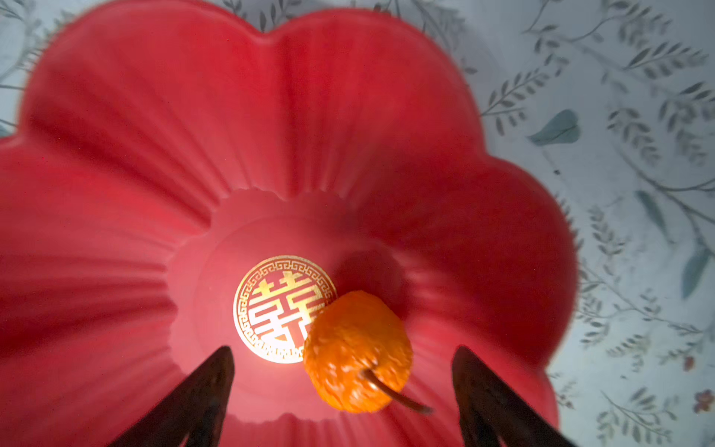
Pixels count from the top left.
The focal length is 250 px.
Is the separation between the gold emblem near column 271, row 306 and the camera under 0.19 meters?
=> yes
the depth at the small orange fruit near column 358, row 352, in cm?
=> 10.7
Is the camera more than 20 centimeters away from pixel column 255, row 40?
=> no
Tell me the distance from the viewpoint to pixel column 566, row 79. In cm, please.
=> 14.2
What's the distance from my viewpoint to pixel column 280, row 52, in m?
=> 0.092
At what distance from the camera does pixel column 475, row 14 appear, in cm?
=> 13.5
